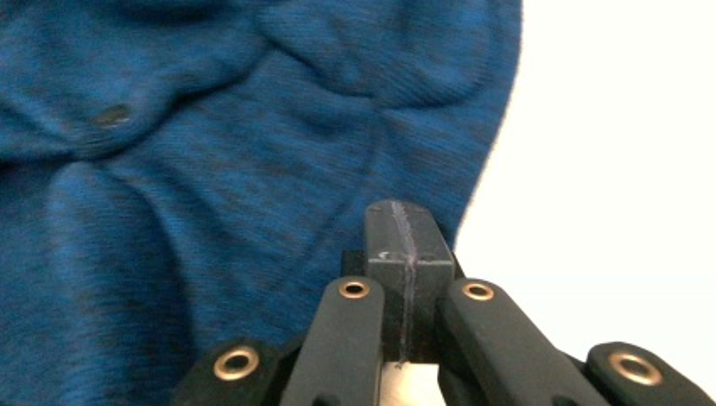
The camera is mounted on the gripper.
<question>Is the point at (181, 22) nearer to the camera than the point at (438, 193), or the other way round?</question>
<answer>The point at (438, 193)</answer>
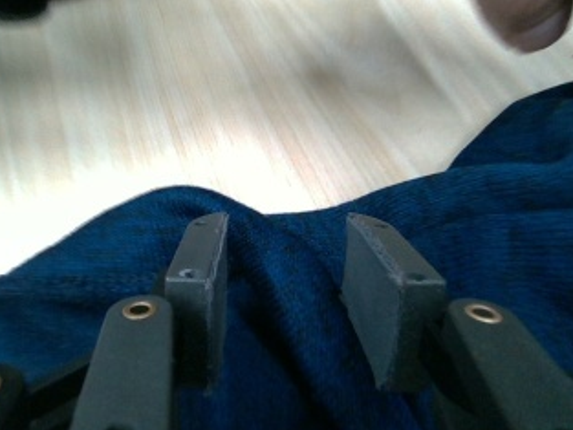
<question>Is the point at (339, 407) nearer to the camera than the point at (112, 132), or the other way round?</question>
<answer>The point at (339, 407)</answer>
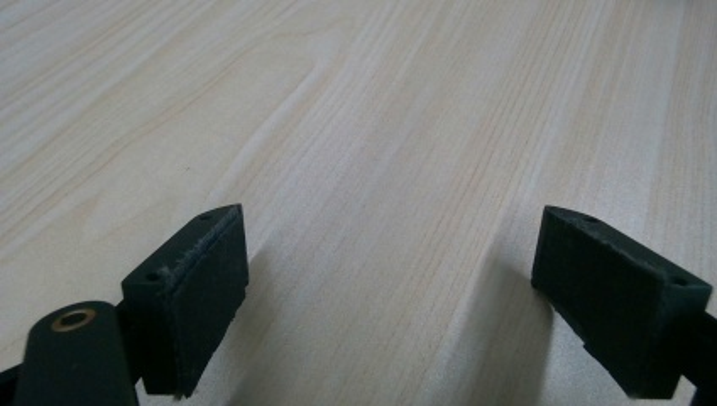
<question>Is the point at (200, 381) nearer to the camera than the point at (87, 63), or the other way round?</question>
<answer>The point at (200, 381)</answer>
